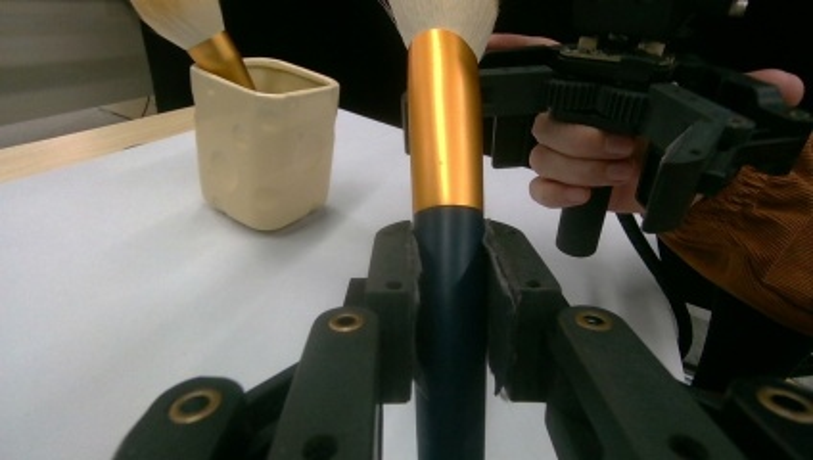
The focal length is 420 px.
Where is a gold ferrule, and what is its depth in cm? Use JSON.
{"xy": [443, 115], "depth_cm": 8.5}
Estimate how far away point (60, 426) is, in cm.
17.6
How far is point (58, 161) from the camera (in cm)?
38.1
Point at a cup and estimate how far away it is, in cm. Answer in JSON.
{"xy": [267, 127], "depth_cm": 26.9}
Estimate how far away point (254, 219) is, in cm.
30.7
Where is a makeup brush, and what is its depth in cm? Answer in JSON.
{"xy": [185, 20], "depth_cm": 25.1}
